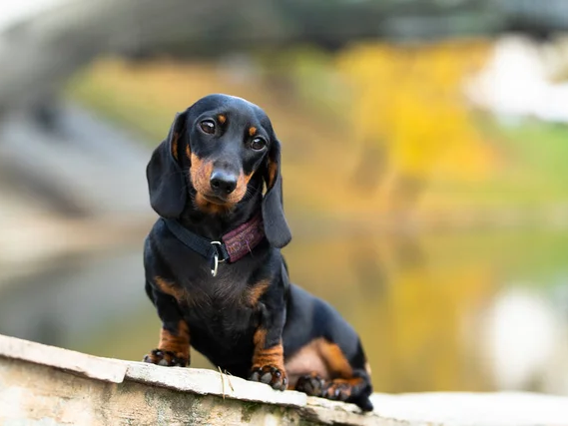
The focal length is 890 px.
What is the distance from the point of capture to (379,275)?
594 inches

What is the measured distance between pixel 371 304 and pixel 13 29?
7.32 m

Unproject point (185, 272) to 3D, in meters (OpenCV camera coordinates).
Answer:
(-0.37, 0.23, 3.35)

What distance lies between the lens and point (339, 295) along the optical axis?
1213 cm

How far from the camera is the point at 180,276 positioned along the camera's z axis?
11.0 feet

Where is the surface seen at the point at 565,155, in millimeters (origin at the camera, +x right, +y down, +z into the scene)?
(8376, -1723, 26436)

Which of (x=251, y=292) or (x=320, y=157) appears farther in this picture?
(x=320, y=157)

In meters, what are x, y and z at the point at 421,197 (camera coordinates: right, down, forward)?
(4.09, -0.47, 26.37)

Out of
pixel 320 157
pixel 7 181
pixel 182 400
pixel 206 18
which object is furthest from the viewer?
pixel 320 157

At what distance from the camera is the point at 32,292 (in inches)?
498

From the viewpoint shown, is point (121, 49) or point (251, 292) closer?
point (251, 292)

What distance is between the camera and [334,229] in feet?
80.7

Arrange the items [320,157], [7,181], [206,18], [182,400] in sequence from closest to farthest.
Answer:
[182,400] → [206,18] → [7,181] → [320,157]

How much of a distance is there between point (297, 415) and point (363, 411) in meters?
0.34

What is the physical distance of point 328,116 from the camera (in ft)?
89.2

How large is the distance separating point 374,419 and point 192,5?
13.6 meters

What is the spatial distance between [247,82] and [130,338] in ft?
59.6

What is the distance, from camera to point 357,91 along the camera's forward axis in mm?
27691

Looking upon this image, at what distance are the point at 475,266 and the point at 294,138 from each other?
34.5 ft

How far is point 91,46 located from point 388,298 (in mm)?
7427

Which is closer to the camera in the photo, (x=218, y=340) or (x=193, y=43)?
(x=218, y=340)

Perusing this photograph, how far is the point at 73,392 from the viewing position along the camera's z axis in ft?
9.44

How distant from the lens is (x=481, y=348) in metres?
9.52
